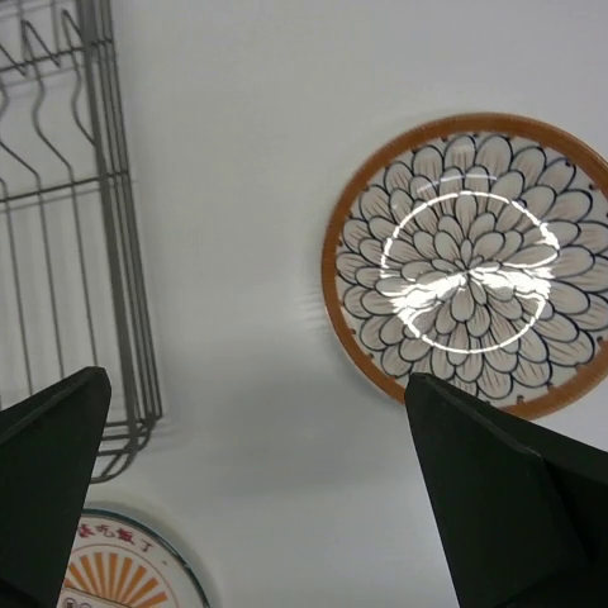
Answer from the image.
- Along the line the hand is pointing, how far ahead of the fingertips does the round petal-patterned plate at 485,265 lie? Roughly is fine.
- 17 cm
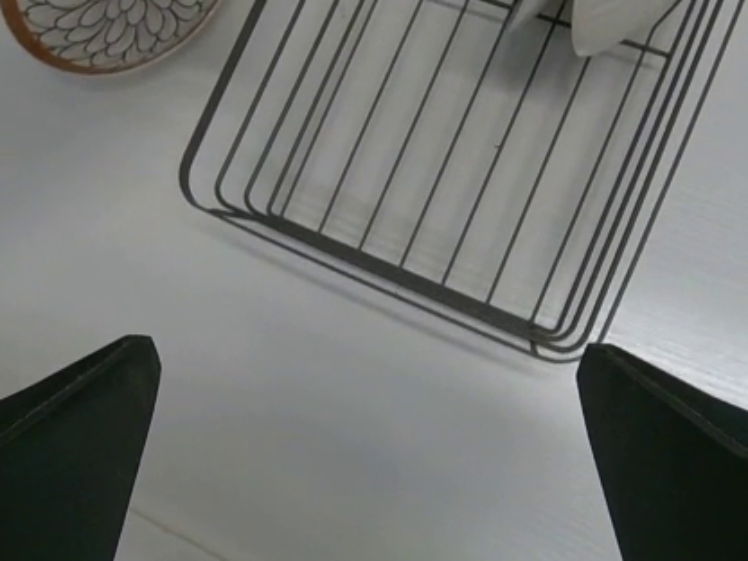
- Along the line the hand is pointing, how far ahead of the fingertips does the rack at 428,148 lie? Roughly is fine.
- 29 cm
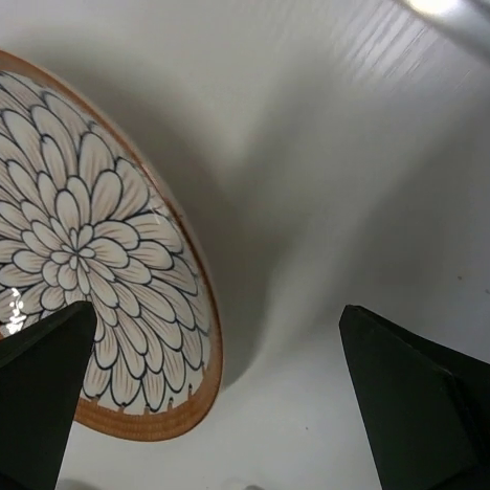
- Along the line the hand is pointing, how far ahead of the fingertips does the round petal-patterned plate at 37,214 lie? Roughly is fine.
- 8 cm
